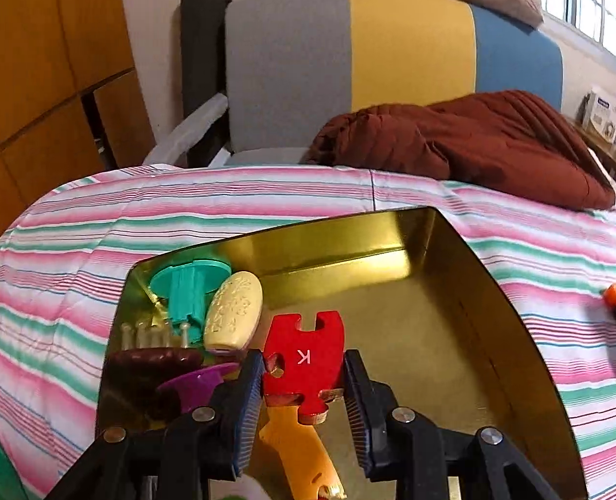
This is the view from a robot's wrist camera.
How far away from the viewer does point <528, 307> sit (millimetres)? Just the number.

225

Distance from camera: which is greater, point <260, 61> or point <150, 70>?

point <150, 70>

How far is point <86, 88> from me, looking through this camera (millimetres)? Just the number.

711

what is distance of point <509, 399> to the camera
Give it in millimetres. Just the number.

162

